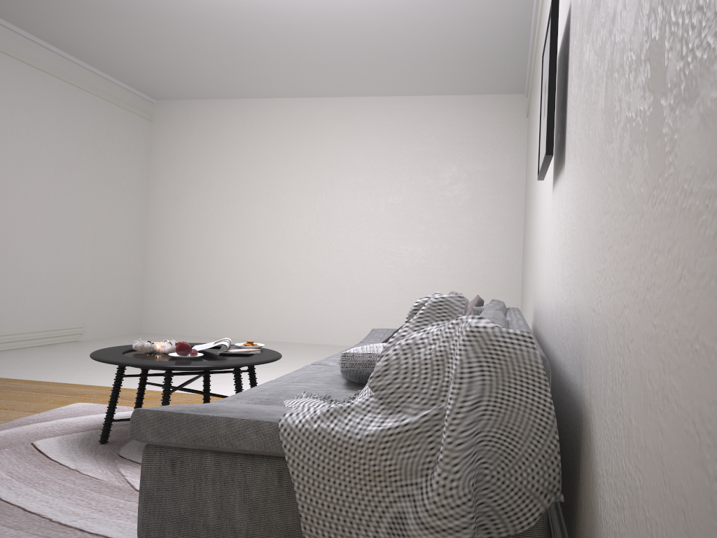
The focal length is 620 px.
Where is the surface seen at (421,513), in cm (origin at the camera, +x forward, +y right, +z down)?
(140, 9, 55)

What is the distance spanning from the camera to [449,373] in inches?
60.0

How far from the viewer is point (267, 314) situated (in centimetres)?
819

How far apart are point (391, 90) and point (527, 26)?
7.80 ft

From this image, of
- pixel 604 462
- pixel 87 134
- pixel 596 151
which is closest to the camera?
pixel 604 462

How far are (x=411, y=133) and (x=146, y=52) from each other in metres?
3.20

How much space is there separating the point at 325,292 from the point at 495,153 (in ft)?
9.07

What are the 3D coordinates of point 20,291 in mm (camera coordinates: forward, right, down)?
(6367, -3722, 227)

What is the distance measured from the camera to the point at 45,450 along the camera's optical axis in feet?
9.40

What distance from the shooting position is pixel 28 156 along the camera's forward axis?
6.40 m

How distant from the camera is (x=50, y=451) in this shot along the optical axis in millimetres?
2847

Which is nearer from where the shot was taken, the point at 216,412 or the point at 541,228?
the point at 216,412

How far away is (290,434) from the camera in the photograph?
5.05 feet

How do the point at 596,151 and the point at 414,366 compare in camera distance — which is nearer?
the point at 596,151

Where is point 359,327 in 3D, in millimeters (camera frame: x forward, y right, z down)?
(7940, -304, 740)

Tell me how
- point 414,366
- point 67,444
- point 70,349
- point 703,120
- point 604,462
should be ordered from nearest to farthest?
point 703,120 → point 604,462 → point 414,366 → point 67,444 → point 70,349

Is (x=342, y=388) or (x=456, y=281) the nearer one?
(x=342, y=388)

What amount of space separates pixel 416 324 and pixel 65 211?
643 cm

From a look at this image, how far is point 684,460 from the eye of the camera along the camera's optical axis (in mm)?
663

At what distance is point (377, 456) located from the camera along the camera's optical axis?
4.88 feet

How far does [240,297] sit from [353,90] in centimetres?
307

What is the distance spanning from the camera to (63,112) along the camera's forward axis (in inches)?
271

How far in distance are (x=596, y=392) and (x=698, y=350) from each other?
0.70 m
